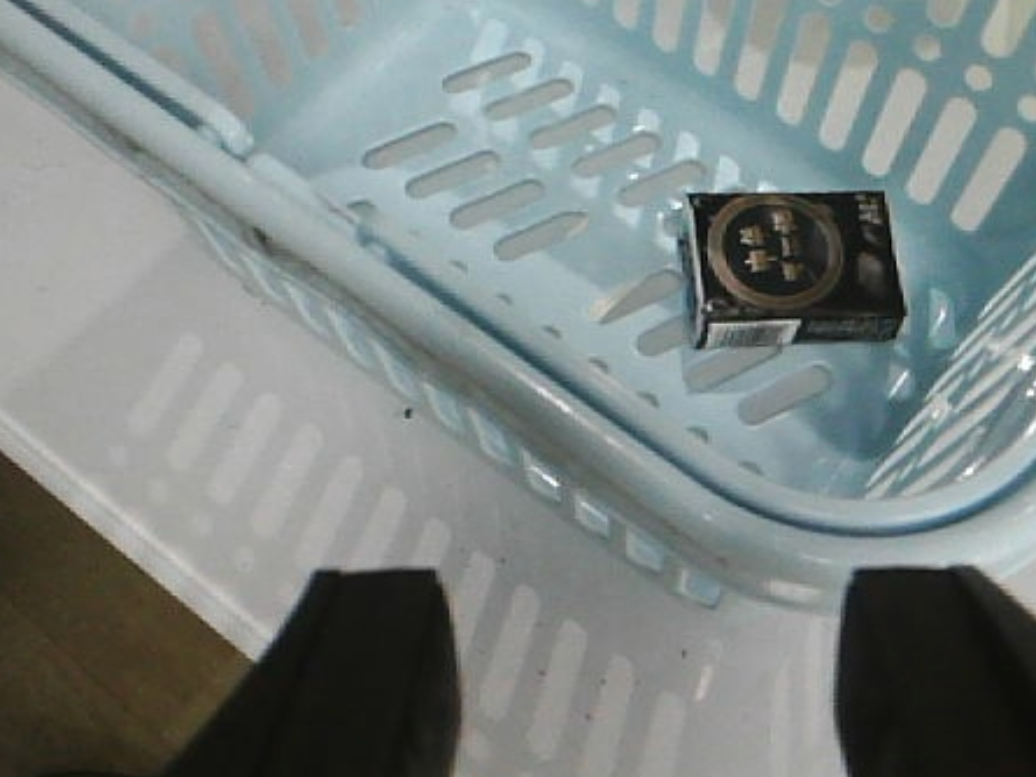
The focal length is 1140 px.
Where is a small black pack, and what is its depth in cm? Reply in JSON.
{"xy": [795, 268], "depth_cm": 40.0}
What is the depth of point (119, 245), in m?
0.433
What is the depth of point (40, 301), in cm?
42.1
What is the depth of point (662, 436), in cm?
21.0
